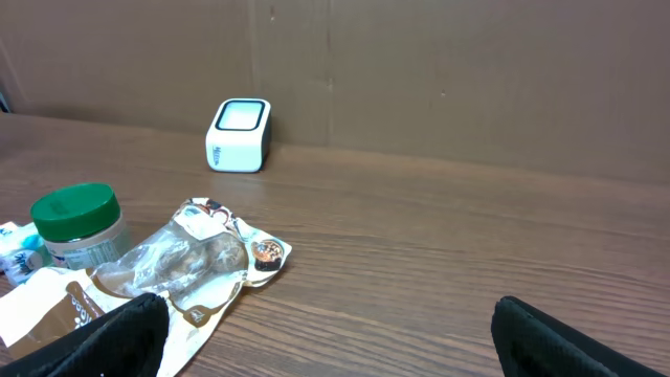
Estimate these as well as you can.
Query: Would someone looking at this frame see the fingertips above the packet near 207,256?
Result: no
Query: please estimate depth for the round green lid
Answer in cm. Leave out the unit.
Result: 29.9
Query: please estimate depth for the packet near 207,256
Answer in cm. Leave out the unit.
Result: 32.4
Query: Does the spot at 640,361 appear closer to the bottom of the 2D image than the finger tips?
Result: yes
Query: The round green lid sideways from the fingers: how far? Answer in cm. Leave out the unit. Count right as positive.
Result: -22.8
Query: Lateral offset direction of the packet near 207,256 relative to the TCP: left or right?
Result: left
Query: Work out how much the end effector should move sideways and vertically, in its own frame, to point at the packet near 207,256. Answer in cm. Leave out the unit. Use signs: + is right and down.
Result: -12.0, 12.3
